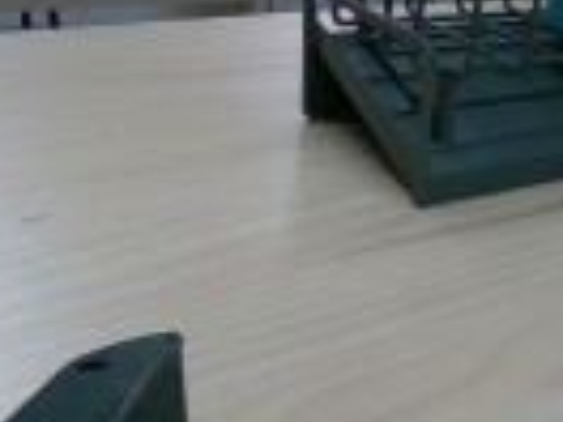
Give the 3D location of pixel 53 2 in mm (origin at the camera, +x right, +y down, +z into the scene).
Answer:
(-367, -341, 1680)

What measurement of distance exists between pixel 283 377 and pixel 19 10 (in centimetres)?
151.6

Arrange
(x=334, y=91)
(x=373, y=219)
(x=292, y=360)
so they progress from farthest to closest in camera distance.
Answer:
(x=334, y=91) > (x=373, y=219) > (x=292, y=360)

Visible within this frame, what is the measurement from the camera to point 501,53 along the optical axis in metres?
0.413

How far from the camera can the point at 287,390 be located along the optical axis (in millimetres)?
246

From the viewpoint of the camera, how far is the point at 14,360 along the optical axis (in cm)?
25.6

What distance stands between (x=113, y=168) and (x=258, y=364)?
13.5 centimetres

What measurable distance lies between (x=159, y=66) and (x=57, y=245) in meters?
0.177

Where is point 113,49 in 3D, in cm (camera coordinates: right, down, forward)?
(-8.0, -7.8, 49.0)

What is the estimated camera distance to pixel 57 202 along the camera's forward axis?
33.8cm

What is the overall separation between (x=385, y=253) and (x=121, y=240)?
0.283 feet

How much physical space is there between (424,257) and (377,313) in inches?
1.58

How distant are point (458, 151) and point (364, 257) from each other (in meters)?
0.070

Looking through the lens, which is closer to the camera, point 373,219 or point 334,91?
point 373,219

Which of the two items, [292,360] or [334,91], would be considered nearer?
[292,360]

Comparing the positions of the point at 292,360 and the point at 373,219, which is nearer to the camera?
the point at 292,360

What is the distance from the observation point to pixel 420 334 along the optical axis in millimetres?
271

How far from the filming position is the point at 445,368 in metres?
0.256

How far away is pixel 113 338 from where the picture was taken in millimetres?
267

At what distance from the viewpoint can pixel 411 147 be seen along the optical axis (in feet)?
1.133

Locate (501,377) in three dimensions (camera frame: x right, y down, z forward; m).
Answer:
(0.062, 0.047, 0.253)

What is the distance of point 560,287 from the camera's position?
299mm

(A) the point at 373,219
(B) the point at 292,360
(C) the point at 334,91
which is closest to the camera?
(B) the point at 292,360
